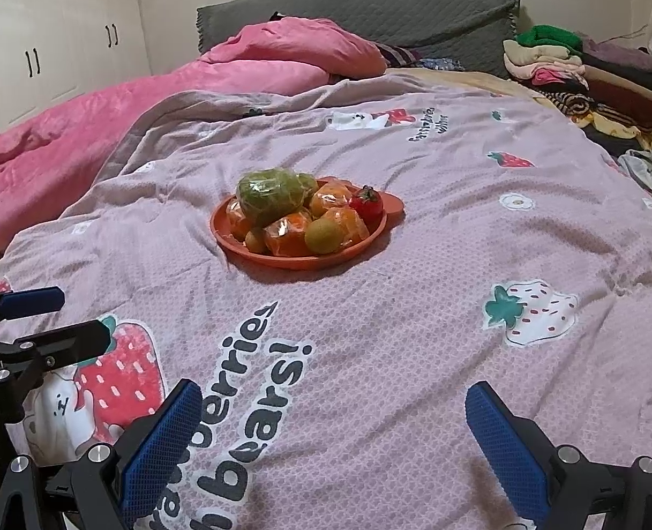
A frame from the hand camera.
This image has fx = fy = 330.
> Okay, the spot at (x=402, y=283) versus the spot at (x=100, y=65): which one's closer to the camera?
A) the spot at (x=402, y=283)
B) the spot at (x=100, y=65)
A) the spot at (x=402, y=283)
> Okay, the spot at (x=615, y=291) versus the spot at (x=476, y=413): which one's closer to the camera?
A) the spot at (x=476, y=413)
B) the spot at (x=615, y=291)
A) the spot at (x=476, y=413)
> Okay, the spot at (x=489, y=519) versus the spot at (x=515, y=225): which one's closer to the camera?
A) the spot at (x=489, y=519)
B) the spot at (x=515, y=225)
A) the spot at (x=489, y=519)
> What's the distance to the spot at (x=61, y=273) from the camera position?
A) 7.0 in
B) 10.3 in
B) 10.3 in
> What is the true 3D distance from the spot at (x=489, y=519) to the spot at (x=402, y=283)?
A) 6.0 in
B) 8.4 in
A) 6.0 in
